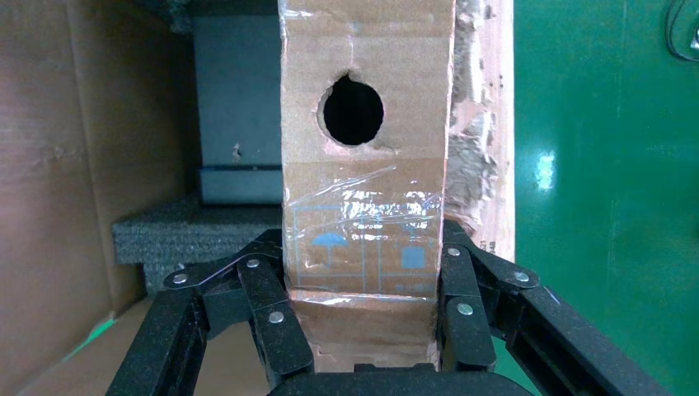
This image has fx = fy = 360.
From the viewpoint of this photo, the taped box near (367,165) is 101 millimeters away.
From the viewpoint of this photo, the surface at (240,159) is 373 millimeters away.
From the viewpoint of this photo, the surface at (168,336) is 85 millimeters away.
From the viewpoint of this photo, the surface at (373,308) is 111 millimeters away.
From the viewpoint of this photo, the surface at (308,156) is 102 millimeters away.
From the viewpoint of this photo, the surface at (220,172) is 367 millimeters away.
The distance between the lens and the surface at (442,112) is 97 millimeters.
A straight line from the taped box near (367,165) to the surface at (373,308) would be 44 millimeters long.
